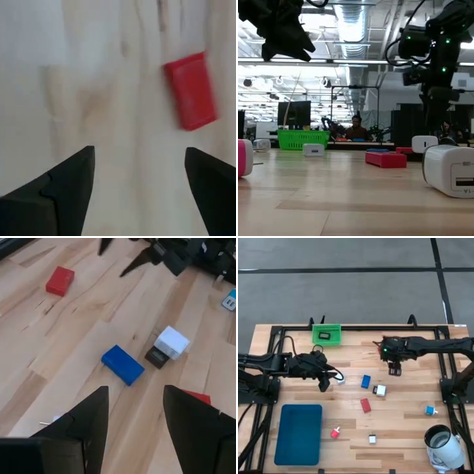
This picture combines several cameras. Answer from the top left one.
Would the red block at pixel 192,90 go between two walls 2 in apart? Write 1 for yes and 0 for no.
1
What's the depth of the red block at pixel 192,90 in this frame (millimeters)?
around 180 mm
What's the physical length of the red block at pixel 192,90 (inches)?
around 2.4 in
